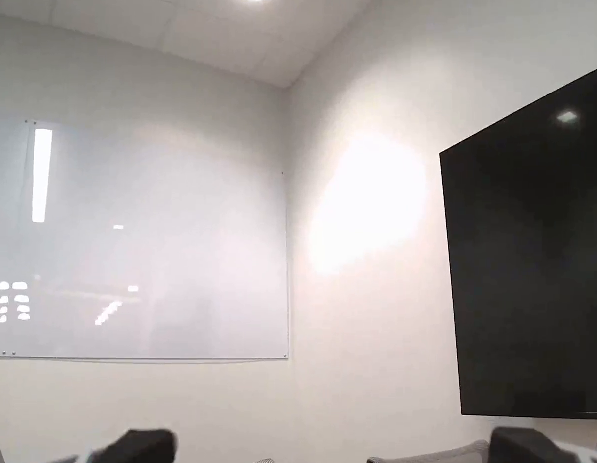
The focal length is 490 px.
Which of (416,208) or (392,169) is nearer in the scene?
(416,208)

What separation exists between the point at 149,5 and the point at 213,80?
62.7 cm

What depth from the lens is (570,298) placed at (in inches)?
49.41

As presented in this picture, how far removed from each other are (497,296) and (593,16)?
938 millimetres

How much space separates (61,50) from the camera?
8.917 feet

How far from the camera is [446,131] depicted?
6.481ft

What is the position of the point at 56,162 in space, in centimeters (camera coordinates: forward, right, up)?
(254.2, -125.5, 37.6)

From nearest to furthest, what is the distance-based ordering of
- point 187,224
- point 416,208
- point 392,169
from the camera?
point 416,208, point 392,169, point 187,224

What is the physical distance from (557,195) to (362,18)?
1.717 metres

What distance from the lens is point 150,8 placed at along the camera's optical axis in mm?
2649

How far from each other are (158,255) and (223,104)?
3.536 feet

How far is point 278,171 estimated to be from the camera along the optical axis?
317.8 centimetres

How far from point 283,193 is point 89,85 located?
49.95 inches

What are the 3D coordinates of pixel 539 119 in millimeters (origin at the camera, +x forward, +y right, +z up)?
(1429, 723, 353)

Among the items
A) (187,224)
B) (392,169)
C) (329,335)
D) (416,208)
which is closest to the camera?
(416,208)

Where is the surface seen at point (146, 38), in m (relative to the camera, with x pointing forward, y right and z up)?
(2.871, -0.873, 1.124)

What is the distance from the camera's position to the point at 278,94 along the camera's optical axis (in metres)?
3.351

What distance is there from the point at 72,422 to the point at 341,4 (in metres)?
2.524

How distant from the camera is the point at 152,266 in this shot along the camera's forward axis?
262.8 centimetres

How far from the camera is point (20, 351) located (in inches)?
86.59

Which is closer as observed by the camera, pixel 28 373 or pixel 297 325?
pixel 28 373

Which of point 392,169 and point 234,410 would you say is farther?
point 234,410

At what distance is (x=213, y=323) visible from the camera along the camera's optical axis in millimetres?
2696
